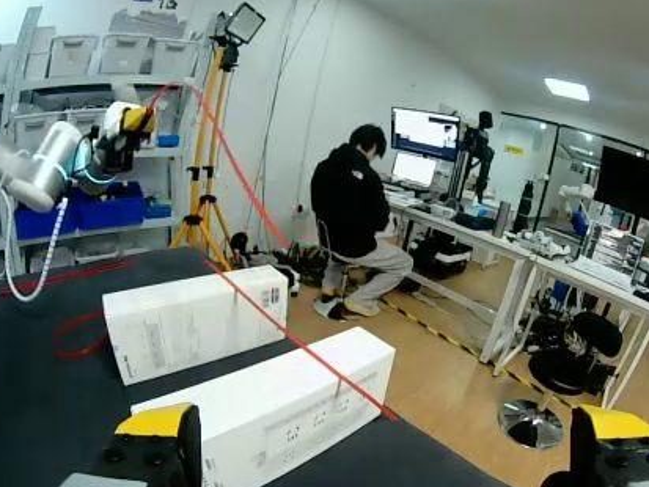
Query: Can you tell if pixel (607, 129) is closer to the camera than pixel (354, 305)?
Result: no
Query: At what distance from the camera does pixel (568, 338) appear in m? Round it.
Result: 2.0 metres
Query: How far back from pixel (205, 233) is pixel (448, 156) along the optical axis in m? Round it.
Result: 0.3 metres
